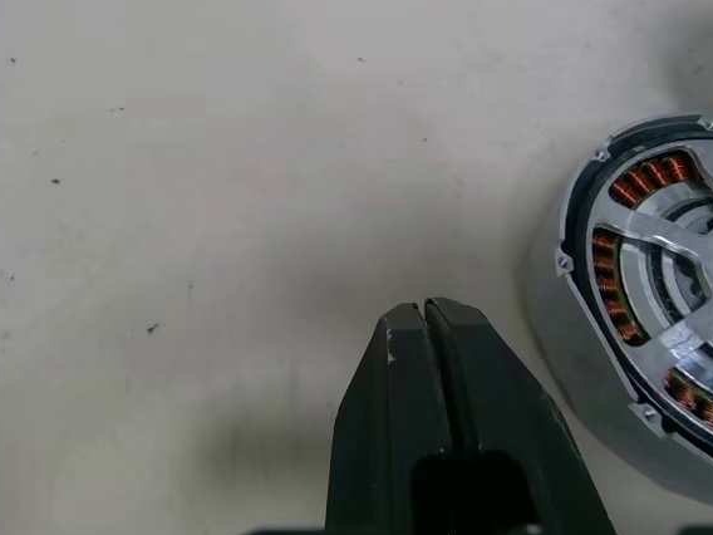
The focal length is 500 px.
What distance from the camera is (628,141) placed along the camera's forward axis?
0.410 ft

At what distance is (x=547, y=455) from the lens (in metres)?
0.061

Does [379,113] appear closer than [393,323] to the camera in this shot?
No

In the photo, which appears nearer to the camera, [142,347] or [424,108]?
[142,347]

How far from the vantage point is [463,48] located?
0.162 meters

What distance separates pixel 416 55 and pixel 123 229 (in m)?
0.104

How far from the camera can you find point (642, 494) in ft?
0.361

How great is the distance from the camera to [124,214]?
13.1 cm

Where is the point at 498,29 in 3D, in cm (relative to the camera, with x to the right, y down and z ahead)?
(4.9, -8.2, 16.7)

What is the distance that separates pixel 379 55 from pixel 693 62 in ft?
0.360

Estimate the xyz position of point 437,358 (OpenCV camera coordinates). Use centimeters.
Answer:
(1.3, 1.4, 7.8)

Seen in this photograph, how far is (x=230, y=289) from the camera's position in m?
0.124

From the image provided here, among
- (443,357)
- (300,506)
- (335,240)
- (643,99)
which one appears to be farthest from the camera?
(643,99)

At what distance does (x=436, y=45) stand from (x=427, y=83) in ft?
0.056

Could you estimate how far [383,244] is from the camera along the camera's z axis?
0.429 ft

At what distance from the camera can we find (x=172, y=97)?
14.7cm

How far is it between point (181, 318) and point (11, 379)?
3.9 centimetres

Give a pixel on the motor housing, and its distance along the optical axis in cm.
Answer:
(675, 304), 10.7 cm
